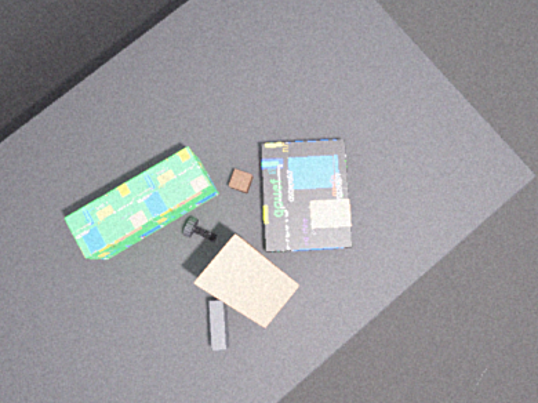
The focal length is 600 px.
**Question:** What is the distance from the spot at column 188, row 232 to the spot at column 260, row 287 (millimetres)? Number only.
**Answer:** 131

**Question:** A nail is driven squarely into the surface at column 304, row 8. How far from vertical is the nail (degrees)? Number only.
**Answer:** 0

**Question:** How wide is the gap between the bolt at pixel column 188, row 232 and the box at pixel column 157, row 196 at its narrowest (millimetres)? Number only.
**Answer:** 11

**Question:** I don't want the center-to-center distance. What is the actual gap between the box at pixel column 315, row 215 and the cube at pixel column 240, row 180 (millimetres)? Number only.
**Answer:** 15

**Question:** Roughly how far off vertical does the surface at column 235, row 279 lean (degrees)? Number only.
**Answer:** 36

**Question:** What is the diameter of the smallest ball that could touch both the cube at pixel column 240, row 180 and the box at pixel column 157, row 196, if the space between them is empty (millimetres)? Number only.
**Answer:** 18

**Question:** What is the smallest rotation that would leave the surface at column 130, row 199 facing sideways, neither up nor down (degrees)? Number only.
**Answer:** 90

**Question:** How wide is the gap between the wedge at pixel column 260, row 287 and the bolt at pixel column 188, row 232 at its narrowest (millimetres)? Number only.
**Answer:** 31

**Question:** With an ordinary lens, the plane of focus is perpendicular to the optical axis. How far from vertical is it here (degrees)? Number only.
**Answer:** 83

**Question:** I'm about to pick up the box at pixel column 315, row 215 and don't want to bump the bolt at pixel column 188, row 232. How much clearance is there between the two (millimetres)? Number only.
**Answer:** 69

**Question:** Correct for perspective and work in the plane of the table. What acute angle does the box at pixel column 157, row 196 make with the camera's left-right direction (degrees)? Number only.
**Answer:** 31

